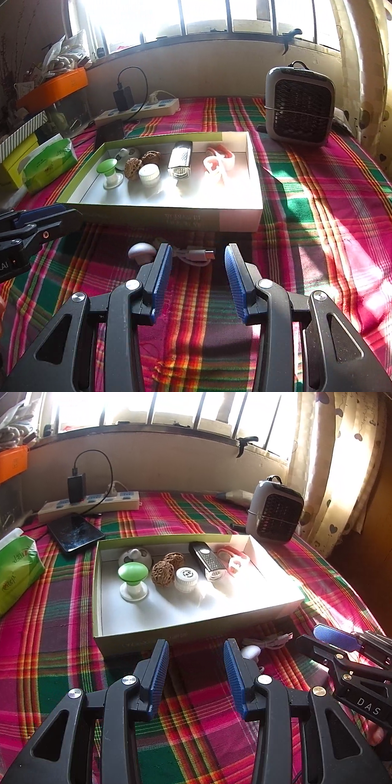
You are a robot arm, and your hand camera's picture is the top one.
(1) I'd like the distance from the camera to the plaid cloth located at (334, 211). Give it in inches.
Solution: 6.9 in
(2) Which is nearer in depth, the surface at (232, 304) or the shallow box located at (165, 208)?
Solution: the surface at (232, 304)
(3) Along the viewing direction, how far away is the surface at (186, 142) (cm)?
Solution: 26.5 cm
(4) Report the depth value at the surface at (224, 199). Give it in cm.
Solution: 20.8 cm
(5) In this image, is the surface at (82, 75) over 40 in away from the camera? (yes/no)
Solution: no
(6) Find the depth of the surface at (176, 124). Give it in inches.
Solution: 15.1 in
